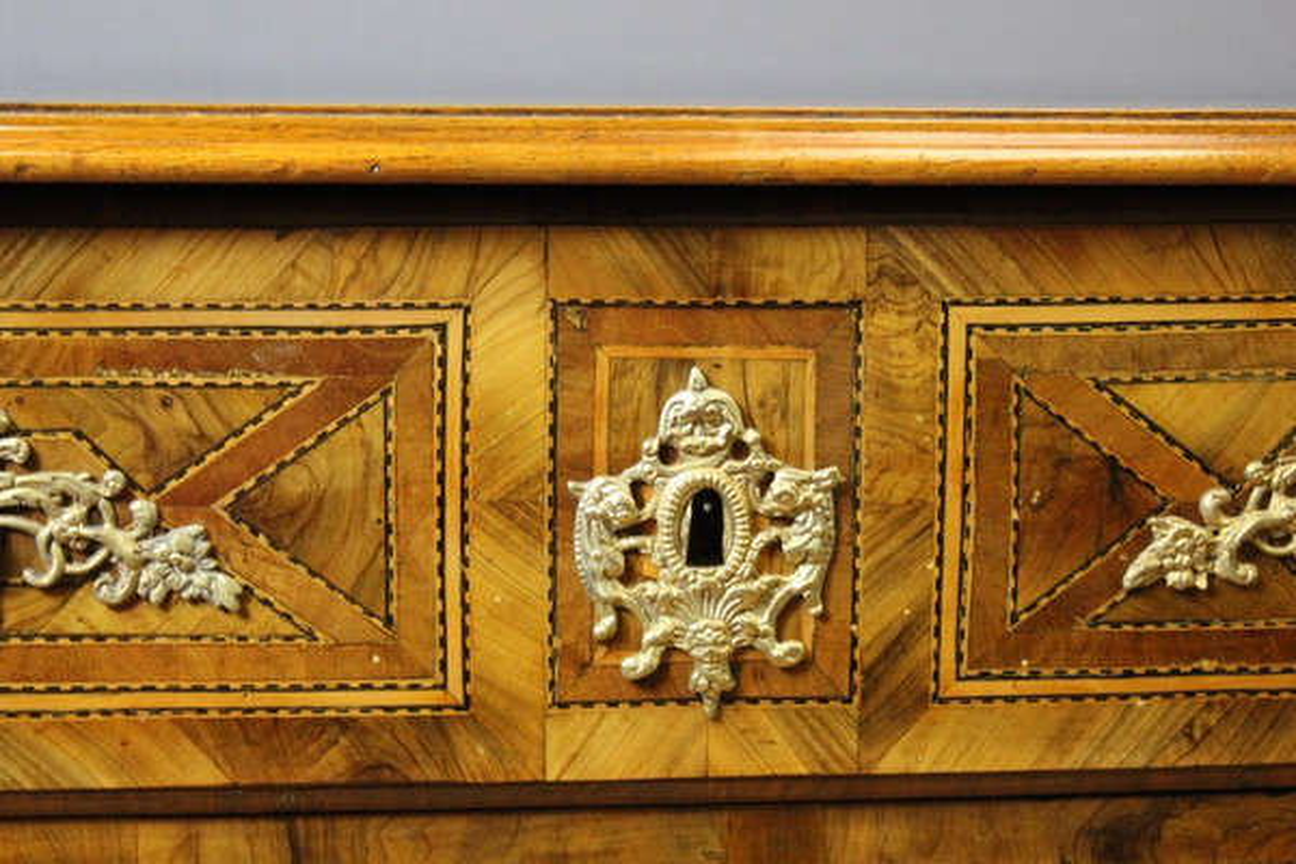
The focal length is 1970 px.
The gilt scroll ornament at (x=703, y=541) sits 544 millimetres from the camera.
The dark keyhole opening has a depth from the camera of 544 millimetres.
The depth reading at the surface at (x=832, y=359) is 538 millimetres.
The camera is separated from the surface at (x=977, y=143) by 520 millimetres.
